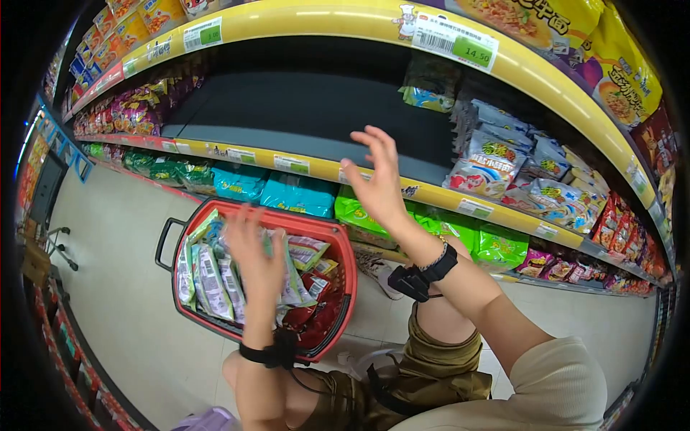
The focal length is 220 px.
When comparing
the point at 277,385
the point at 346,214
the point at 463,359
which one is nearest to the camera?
the point at 277,385

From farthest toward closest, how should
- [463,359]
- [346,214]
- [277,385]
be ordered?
[346,214], [463,359], [277,385]

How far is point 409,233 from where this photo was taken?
11.55 inches

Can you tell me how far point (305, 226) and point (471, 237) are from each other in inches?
17.17

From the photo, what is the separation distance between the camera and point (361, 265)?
774mm

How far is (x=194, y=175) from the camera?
22.99 inches

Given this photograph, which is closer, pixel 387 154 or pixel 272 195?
pixel 387 154

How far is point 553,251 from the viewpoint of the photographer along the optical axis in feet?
1.847

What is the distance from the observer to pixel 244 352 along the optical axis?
269mm

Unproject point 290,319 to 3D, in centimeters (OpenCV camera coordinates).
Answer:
(-14.1, 23.5, 44.9)

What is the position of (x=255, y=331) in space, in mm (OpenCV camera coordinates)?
(-138, 164, 260)

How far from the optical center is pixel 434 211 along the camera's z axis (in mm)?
556

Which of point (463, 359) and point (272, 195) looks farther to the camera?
point (272, 195)

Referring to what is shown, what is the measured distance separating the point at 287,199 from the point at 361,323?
1.632ft

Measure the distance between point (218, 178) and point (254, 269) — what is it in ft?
1.453

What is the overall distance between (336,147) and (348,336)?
0.634 m

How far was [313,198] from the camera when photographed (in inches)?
22.29

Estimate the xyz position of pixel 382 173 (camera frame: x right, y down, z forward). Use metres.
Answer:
(0.039, -0.056, 0.289)

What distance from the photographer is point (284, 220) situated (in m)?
0.499

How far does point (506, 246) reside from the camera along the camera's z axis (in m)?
0.519

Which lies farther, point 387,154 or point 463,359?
point 463,359

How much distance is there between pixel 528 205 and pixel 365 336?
65.4cm

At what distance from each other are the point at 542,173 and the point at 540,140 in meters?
0.075
